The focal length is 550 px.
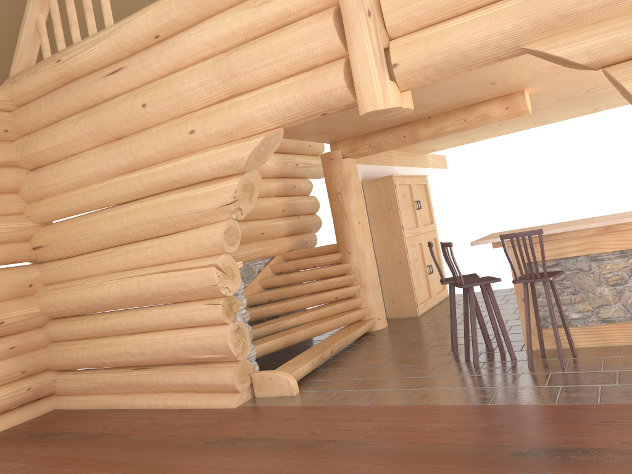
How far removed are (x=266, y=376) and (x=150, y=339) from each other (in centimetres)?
147

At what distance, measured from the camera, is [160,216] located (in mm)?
6178

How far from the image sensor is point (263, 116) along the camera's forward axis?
17.5 feet

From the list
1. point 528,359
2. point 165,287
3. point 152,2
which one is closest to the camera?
point 528,359

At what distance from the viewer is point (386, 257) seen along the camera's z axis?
9.32 m

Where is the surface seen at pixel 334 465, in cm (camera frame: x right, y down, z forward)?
(13, 163, 392)

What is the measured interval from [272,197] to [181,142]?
3533 millimetres

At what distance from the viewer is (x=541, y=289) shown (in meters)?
5.88

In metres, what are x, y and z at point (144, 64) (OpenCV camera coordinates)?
(-1.91, -1.92, 6.08)

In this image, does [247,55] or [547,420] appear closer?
[547,420]

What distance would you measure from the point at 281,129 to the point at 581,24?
2.74 m

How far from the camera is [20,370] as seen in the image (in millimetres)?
6992

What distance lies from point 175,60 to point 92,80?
1.29 metres

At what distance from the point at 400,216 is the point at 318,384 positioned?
3.90m

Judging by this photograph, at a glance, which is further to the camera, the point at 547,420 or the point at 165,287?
the point at 165,287

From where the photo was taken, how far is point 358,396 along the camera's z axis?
540 cm

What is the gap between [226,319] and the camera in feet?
19.2

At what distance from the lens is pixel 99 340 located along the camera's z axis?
6891mm

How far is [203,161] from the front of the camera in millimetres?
5756

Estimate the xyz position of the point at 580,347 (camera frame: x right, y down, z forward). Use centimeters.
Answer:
(273, 114, 565)

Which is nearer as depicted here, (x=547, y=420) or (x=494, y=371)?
(x=547, y=420)

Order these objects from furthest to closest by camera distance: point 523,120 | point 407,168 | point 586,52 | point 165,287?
point 407,168
point 523,120
point 165,287
point 586,52

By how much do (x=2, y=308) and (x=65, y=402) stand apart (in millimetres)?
1467
